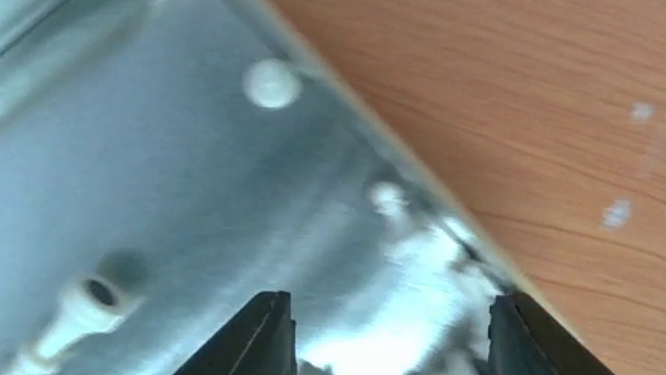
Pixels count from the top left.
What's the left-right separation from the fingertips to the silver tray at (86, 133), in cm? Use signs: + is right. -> -9.5
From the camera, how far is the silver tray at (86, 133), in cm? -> 18.2
